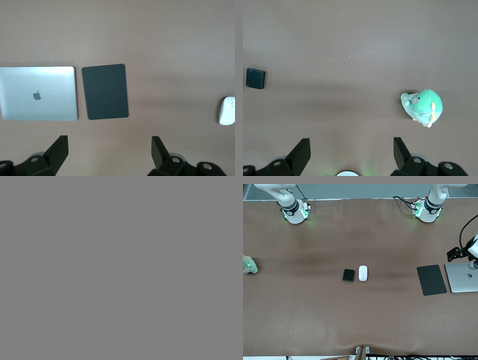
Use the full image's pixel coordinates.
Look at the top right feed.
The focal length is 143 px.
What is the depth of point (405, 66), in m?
0.625
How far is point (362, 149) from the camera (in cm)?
69.7
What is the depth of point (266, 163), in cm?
71.6
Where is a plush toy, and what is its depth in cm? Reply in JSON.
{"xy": [423, 106], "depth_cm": 47.8}
